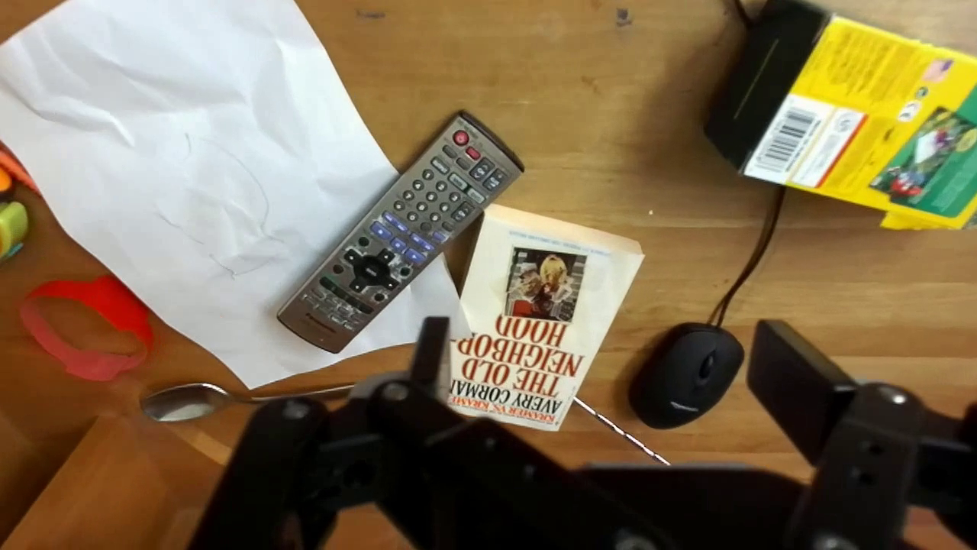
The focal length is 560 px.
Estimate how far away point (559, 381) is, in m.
0.419
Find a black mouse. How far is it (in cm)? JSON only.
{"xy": [688, 376], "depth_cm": 40.7}
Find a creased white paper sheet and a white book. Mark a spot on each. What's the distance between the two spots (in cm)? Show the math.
Creased white paper sheet: pixel (191, 137), depth ≈ 32.7 cm
White book: pixel (543, 321), depth ≈ 38.6 cm
Gap across the image ≈ 23.9 cm
Depth gap = 38.6 - 32.7 = 5.9 cm
Distance = √(gap across the image² + depth gap²) = √(23.9² + 5.9²) = 24.6 cm
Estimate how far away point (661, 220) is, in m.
0.357
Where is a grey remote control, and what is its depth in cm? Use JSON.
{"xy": [401, 233], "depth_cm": 34.5}
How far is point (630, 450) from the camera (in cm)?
49.7
